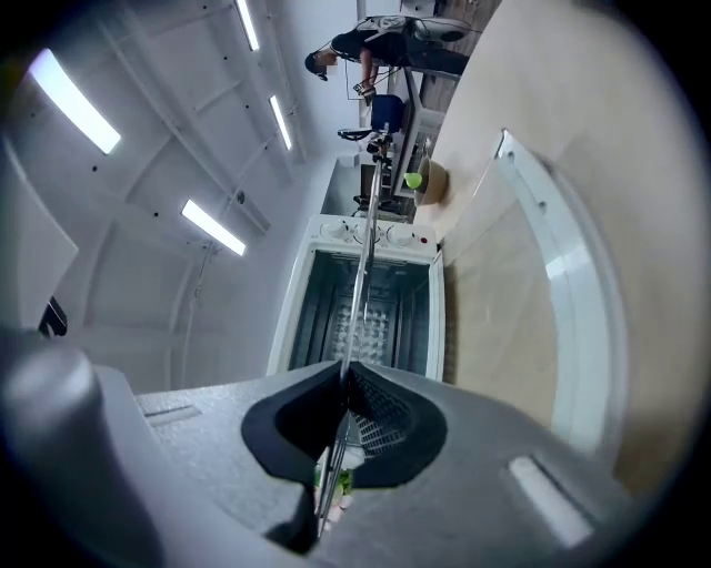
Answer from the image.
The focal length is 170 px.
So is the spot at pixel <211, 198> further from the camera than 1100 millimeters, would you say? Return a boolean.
True
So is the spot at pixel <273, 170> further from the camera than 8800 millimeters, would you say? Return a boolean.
False
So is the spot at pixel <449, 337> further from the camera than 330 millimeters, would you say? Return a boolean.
False
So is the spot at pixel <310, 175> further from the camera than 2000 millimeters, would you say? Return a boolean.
True
